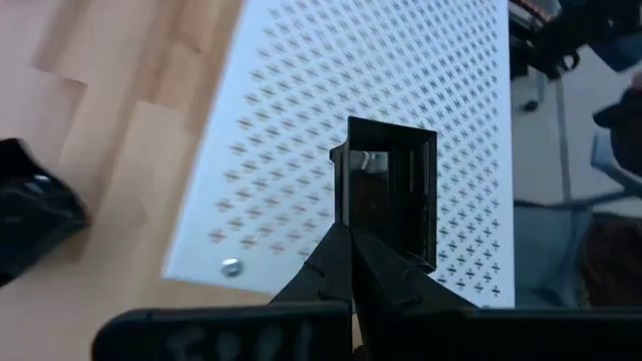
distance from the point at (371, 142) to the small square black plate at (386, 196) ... 1.0 inches
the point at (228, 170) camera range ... 6.8 inches
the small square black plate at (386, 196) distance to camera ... 5.6 inches
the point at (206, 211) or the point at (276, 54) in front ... the point at (206, 211)
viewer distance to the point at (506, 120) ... 10.8 inches
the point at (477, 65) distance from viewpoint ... 10.9 inches
